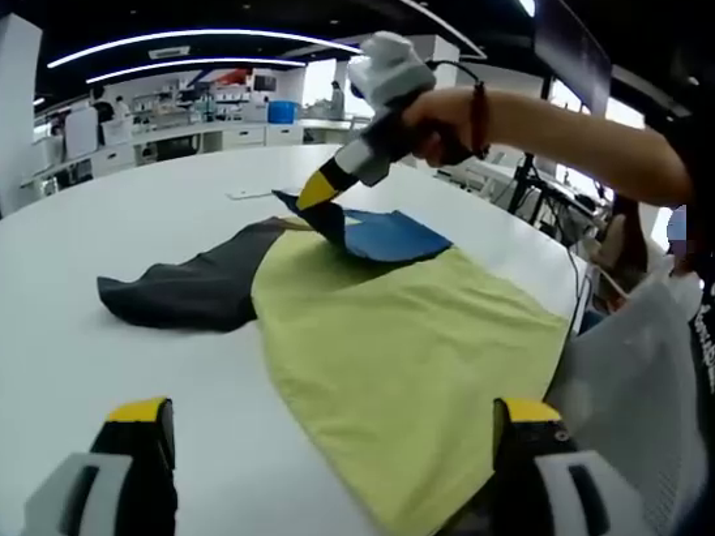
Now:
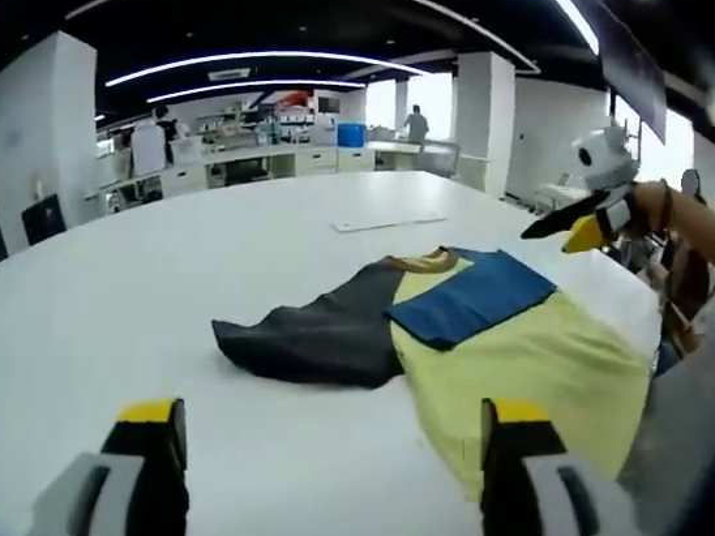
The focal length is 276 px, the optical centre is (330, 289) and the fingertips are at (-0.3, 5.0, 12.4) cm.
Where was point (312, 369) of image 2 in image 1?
[176, 317]
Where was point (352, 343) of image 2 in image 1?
[212, 292]
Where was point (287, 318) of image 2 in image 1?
[160, 273]
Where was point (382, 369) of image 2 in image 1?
[236, 315]
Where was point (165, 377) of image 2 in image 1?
[56, 335]
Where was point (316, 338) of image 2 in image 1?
[180, 288]
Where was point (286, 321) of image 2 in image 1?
[158, 275]
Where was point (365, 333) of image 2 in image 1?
[227, 283]
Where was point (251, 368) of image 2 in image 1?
[127, 319]
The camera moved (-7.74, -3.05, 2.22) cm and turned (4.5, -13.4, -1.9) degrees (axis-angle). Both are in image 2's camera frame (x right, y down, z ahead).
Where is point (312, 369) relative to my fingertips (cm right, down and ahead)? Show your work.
In image 1: (176, 317)
Lens distortion: too large to triangulate
Depth by eye ~ 23.6 cm
Right of the camera ~ -1.6 cm
Down from the camera ~ 7.1 cm
Offset = (right, down, depth) - fingertips = (-1.6, 7.1, 23.6) - (-0.3, 5.0, 12.4) = (-1.3, 2.1, 11.2) cm
Is that point where the fingertips would close? no
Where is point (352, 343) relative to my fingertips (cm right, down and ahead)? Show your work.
In image 1: (212, 292)
Lens distortion: too large to triangulate
Depth by eye ~ 25.8 cm
Right of the camera ~ 2.1 cm
Down from the camera ~ 5.2 cm
Offset = (right, down, depth) - fingertips = (2.1, 5.2, 25.8) - (-0.3, 5.0, 12.4) = (2.4, 0.2, 13.4) cm
Is that point where the fingertips would close? no
